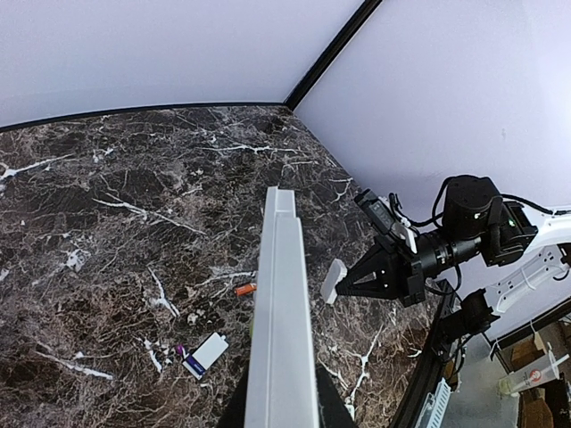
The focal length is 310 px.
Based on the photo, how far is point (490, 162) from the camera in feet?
2.142

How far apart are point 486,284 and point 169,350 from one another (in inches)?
32.90

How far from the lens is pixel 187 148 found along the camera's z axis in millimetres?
524

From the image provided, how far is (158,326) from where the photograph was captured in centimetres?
31.6

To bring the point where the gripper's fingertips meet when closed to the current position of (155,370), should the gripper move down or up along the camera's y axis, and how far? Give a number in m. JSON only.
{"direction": "down", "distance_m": 0.113}

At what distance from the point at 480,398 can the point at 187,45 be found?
1.032 meters

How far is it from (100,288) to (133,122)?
0.312 meters

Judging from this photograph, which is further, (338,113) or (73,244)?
(338,113)

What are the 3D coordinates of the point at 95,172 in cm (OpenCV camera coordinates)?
(-26.2, -6.1, 38.5)

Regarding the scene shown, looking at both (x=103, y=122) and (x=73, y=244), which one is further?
(x=103, y=122)

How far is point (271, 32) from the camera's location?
61.2 centimetres

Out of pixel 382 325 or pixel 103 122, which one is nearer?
pixel 103 122

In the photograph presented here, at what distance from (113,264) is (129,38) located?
0.353m

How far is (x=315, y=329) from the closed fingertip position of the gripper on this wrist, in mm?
372

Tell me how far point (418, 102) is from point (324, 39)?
316mm

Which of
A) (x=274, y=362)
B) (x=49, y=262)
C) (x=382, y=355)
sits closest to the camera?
(x=274, y=362)

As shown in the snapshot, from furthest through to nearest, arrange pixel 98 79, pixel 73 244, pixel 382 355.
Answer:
1. pixel 382 355
2. pixel 98 79
3. pixel 73 244

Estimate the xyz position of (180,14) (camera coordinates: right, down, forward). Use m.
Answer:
(-0.165, -0.339, 0.424)

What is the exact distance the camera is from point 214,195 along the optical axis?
493mm

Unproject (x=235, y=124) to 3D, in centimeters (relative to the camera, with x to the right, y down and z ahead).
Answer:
(-9.4, -20.3, 66.2)

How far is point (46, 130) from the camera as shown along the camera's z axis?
367mm

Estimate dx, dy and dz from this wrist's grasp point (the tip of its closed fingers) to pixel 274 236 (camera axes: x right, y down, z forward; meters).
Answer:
(-0.004, -0.046, 0.018)

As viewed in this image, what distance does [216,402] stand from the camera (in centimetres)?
29.6

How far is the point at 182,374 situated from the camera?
29.7 centimetres

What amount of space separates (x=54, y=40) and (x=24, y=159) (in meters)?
0.174

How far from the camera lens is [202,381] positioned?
0.304 meters

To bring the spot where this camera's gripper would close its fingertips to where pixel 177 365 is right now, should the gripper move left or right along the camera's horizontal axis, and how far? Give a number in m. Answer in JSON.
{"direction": "left", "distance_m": 0.114}
